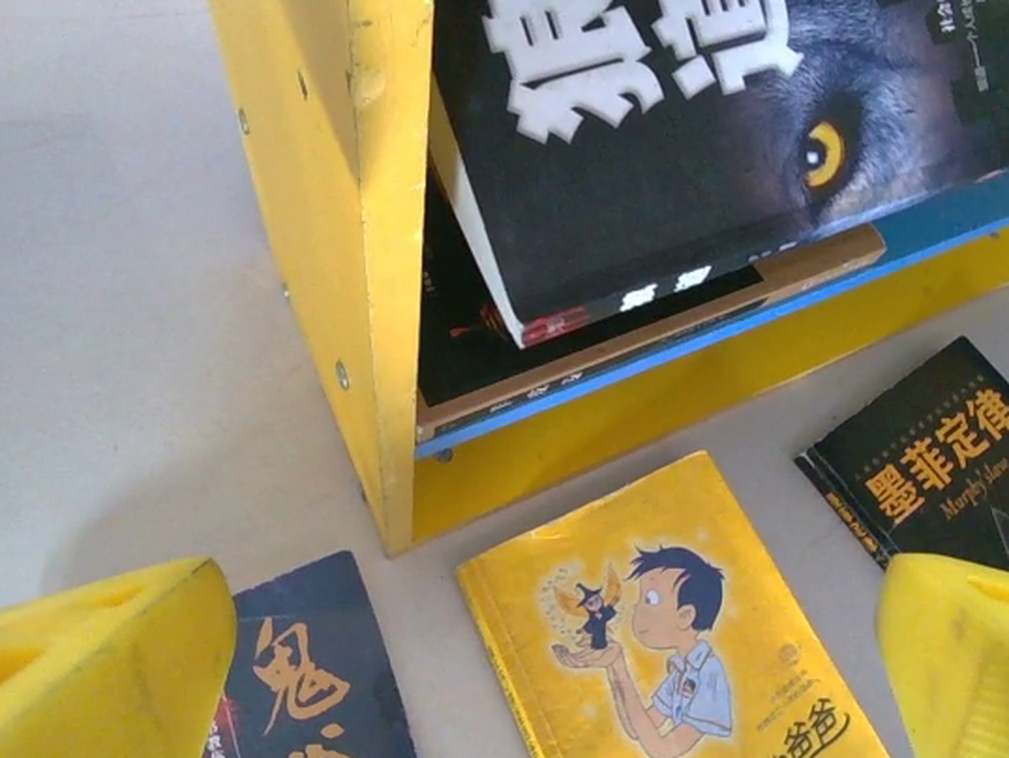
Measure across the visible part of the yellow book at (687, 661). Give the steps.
Real size ~ 14.5 cm
Endpoints: (526, 738), (800, 608)
Size in the image = sqrt((800 - 526)**2 + (738 - 608)**2) = 303 px
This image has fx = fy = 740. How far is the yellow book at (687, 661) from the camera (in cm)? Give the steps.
Depth = focal length * real size / size in the image = 740 * 14.5 / 303 = 35.4 cm
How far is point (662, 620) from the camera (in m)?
0.351
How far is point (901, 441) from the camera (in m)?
0.421
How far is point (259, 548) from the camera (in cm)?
35.3
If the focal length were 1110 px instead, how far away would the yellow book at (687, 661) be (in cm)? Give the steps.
Depth = focal length * real size / size in the image = 1110 * 14.5 / 303 = 53.1 cm
